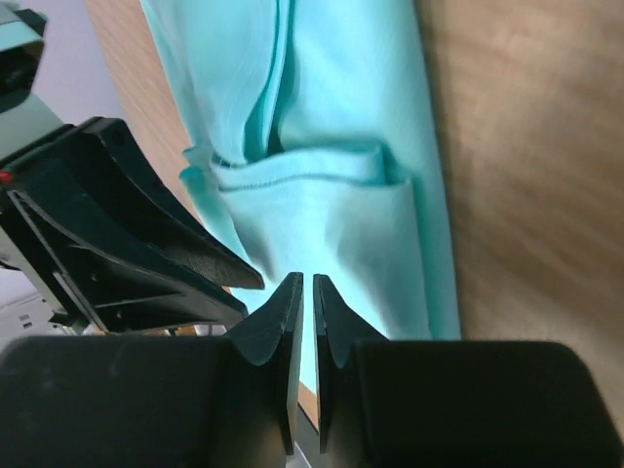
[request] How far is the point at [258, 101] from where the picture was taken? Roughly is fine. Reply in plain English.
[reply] The camera sees the point at [258, 101] at a depth of 6 inches.
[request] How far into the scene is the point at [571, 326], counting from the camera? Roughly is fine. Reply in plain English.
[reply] The point at [571, 326] appears at a camera distance of 4 inches.
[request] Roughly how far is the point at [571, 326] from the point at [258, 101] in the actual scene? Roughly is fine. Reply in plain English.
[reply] Straight-line distance, the point at [571, 326] to the point at [258, 101]: 5 inches.
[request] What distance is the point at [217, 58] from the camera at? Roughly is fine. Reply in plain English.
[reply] The z-distance from the camera to the point at [217, 58] is 7 inches.
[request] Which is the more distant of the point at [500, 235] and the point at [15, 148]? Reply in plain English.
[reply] Between the point at [500, 235] and the point at [15, 148], the greater distance from the camera belongs to the point at [15, 148].
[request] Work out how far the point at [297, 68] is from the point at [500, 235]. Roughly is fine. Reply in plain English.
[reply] The 3D distance between the point at [297, 68] and the point at [500, 235] comes to 4 inches.
